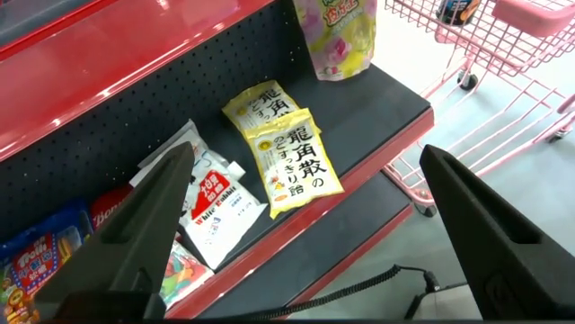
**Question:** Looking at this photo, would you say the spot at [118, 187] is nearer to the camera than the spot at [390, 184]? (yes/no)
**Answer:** yes

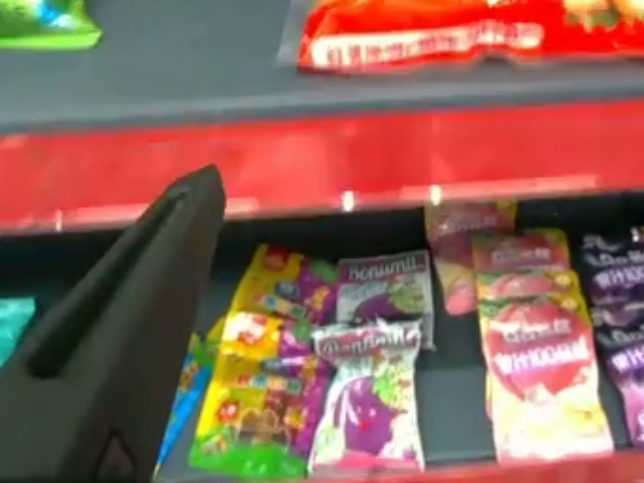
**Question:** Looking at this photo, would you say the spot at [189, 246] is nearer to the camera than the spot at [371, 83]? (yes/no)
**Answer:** yes

